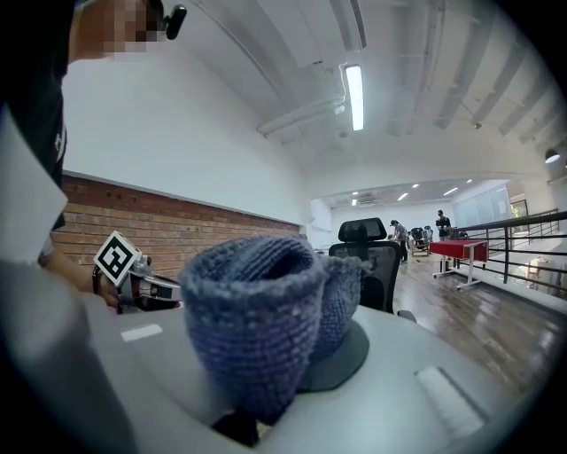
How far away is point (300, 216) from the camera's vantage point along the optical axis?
313.8 centimetres

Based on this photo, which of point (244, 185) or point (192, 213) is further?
point (244, 185)

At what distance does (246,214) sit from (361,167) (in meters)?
2.85

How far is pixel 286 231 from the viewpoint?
8.903 feet

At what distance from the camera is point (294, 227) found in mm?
3111

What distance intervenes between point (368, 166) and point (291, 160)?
183.3cm

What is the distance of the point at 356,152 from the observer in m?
2.85

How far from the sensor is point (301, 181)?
3.42m

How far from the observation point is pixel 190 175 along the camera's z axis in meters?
0.95

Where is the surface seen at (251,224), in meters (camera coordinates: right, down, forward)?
(-0.457, -0.014, 1.758)

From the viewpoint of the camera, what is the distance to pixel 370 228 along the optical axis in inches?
34.89

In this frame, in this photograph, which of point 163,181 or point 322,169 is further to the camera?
point 322,169

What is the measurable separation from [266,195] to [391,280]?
1763mm

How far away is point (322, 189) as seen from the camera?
320.1 cm

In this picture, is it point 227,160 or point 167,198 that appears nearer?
point 167,198

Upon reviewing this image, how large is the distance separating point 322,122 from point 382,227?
235.8 centimetres

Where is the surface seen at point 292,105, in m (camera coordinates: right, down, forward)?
(0.121, -1.983, 1.761)

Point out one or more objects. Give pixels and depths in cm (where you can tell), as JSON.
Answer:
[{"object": "black office chair", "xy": [378, 270], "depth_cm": 77.5}, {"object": "brick wall", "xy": [205, 233], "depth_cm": 114.6}, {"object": "bunched blue-grey knitted cloth", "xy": [257, 327]}]
